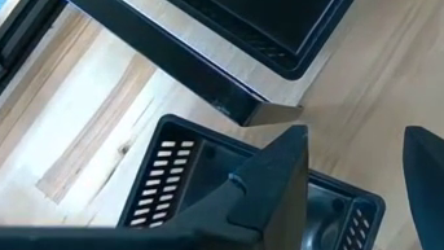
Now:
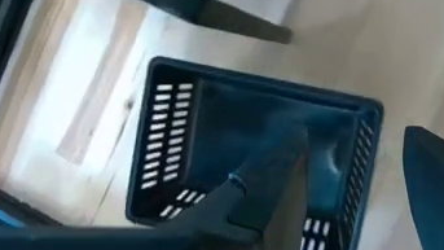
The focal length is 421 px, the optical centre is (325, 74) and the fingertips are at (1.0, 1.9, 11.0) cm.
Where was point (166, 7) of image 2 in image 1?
[216, 105]
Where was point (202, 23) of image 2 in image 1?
[245, 125]
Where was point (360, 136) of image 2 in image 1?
[354, 224]
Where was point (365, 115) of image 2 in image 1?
[362, 205]
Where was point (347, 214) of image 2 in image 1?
out of view
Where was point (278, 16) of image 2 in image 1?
[298, 97]
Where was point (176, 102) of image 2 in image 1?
[175, 159]
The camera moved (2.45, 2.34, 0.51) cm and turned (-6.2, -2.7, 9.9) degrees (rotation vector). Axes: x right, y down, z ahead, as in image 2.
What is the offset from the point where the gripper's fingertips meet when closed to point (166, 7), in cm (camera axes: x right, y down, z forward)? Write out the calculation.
Match in image 1: (216, 105)
Lens distortion: small
Without the rotation = (216, 105) rotated by (6.2, 2.7, -9.9) degrees = (240, 76)
Parallax in x = 240 − 166 = 74 px
Pixels from centre = 240 − 325 = -85 px
Depth = (focal length × move right − pixels from centre × move ahead) / parallax = (421 × 2.45 − (-85) × 0.51) / 74 = (1031.45 − (-43.35)) / 74 = 1074.8 / 74 = 14.5 cm
Right of the camera = (x − centre x) × depth / focal length = (166 − 325) × 14.5 / 421 = -5.5 cm
Down from the camera = (y − centre y) × depth / focal length = (7 − 74) × 14.5 / 421 = -2.3 cm
Offset = (right, down, depth) − fingertips = (-5.5, -2.3, 14.5) − (1.0, 1.9, 11.0) = (-6.5, -4.2, 3.5) cm
Would the fingertips close on that exact spot? no
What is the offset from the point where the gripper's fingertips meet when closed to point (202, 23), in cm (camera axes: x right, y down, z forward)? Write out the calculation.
Match in image 1: (245, 125)
Lens distortion: small
Without the rotation = (245, 125) rotated by (6.2, 2.7, -9.9) degrees = (272, 90)
Parallax in x = 272 − 202 = 70 px
Pixels from centre = 272 − 325 = -53 px
Depth = (focal length × move right − pixels from centre × move ahead) / parallax = (421 × 2.45 − (-53) × 0.51) / 70 = (1031.45 − (-27.03)) / 70 = 1058.48 / 70 = 15.1 cm
Right of the camera = (x − centre x) × depth / focal length = (202 − 325) × 15.1 / 421 = -4.4 cm
Down from the camera = (y − centre y) × depth / focal length = (23 − 74) × 15.1 / 421 = -1.8 cm
Offset = (right, down, depth) − fingertips = (-4.4, -1.8, 15.1) − (1.0, 1.9, 11.0) = (-5.4, -3.7, 4.1) cm
Would the fingertips close on that exact spot? no
